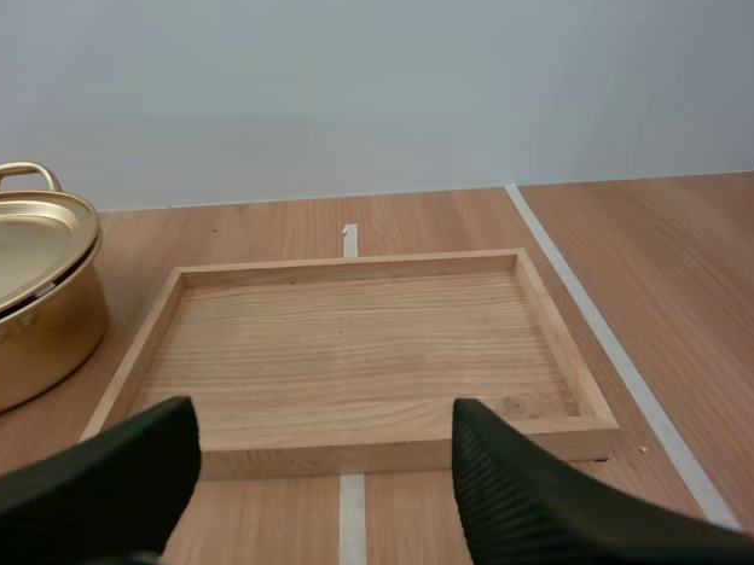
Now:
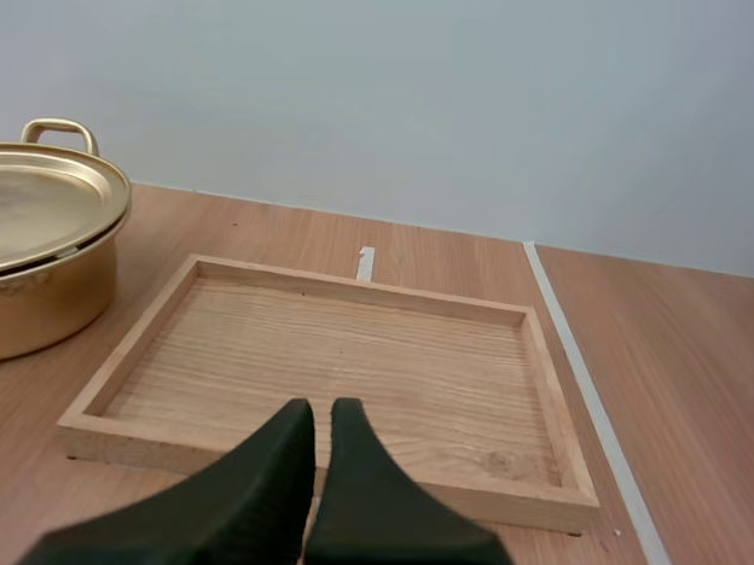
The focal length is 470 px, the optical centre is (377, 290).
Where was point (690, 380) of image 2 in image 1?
[696, 287]
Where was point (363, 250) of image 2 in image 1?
[345, 228]
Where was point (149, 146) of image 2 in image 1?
[113, 172]
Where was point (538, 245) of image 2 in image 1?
[521, 186]
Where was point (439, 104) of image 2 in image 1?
[389, 64]
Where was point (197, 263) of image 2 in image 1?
[182, 275]
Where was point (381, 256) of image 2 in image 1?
[364, 230]
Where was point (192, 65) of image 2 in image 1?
[135, 80]
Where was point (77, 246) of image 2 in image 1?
[54, 282]
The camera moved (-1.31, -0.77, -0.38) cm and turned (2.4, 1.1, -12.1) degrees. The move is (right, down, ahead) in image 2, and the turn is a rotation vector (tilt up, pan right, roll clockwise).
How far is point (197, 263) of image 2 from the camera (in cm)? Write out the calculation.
Same point in image 1: (182, 275)
Lens distortion: small
Without the rotation = (182, 275) rotated by (-2.4, -1.1, 12.1) degrees = (177, 253)
Disparity in x = 177 - 197 = -20 px
Pixels from centre = 177 - 377 = -200 px
Depth = (focal length * move right - pixels from centre * move ahead) / disparity = (470 * (-1.31) - (-200) * (-0.38)) / (-20) = (-615.7 - 76) / (-20) = -691.7 / (-20) = 34.6 cm
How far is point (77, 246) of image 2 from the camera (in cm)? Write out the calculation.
Same point in image 1: (54, 282)
Lens distortion: small
Without the rotation = (54, 282) rotated by (-2.4, -1.1, 12.1) degrees = (48, 232)
Disparity in x = 48 - 77 = -29 px
Pixels from centre = 48 - 377 = -329 px
Depth = (focal length * move right - pixels from centre * move ahead) / disparity = (470 * (-1.31) - (-329) * (-0.38)) / (-29) = (-615.7 - 125.02) / (-29) = -740.72 / (-29) = 25.5 cm
